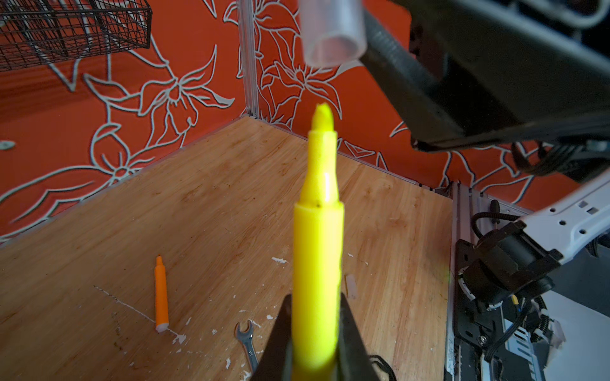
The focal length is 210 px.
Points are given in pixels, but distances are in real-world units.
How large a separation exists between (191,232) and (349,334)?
1.421ft

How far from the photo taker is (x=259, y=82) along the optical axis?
0.78 metres

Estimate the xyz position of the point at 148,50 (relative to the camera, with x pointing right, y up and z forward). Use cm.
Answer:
(-36.6, 28.1, 48.3)

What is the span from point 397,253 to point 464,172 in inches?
13.65

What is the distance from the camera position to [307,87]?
2.277 ft

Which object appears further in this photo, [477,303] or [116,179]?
[116,179]

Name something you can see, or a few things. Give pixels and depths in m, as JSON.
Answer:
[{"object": "yellow pen", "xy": [318, 247], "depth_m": 0.057}, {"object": "orange pen", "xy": [161, 294], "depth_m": 0.330}, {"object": "spare cap", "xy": [350, 286], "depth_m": 0.377}, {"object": "table", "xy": [214, 204], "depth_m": 0.479}]

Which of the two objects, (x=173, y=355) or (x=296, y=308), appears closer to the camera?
(x=296, y=308)

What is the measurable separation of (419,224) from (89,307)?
615mm

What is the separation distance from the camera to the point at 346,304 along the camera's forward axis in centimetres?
8.5

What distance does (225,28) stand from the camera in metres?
0.63

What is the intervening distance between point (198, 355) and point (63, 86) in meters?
0.50

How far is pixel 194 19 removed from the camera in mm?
543

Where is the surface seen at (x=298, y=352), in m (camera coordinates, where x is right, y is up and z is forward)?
(-0.004, -0.048, 0.065)

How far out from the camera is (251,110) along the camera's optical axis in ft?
2.73

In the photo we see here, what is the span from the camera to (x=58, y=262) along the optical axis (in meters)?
0.36

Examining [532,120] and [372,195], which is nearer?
[532,120]

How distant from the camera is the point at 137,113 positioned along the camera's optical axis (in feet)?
1.67
